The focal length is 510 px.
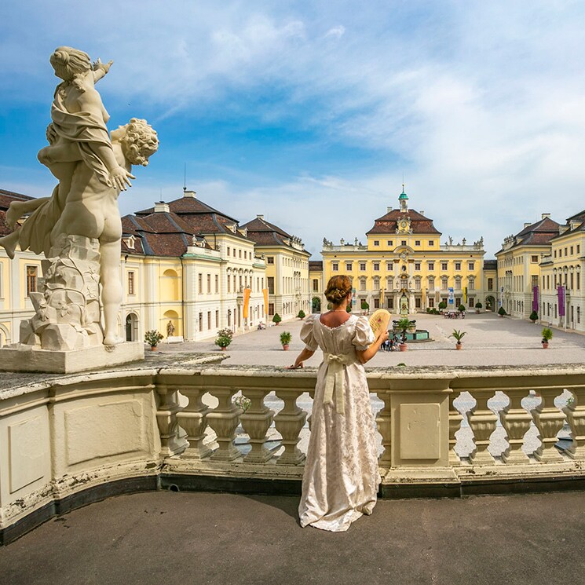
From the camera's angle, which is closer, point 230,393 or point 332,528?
point 332,528

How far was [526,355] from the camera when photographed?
2534 centimetres

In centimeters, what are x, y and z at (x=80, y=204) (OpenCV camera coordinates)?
(-151, -63, 364)

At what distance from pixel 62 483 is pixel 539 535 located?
9.15ft

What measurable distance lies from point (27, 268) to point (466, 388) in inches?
947

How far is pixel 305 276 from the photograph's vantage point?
74.2 metres

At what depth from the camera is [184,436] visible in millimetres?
3771

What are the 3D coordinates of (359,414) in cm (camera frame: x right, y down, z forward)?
(39, 71, 299)

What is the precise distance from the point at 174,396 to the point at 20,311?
2210cm

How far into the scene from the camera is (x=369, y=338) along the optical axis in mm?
2936

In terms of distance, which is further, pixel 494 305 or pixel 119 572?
pixel 494 305

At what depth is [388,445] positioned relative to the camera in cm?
330

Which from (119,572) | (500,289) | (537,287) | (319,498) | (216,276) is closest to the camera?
(119,572)

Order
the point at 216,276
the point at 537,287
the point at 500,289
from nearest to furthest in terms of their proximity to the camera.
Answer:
the point at 216,276
the point at 537,287
the point at 500,289

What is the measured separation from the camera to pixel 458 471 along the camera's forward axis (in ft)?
10.8

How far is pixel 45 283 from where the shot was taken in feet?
11.7

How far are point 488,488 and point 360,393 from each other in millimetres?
1117

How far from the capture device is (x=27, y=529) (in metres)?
2.87

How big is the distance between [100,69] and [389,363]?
2000cm

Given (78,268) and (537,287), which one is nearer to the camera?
(78,268)

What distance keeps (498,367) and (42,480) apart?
9.64ft

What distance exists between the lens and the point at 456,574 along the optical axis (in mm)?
2447

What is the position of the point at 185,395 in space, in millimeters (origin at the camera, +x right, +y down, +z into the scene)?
(-741, 714, 3551)
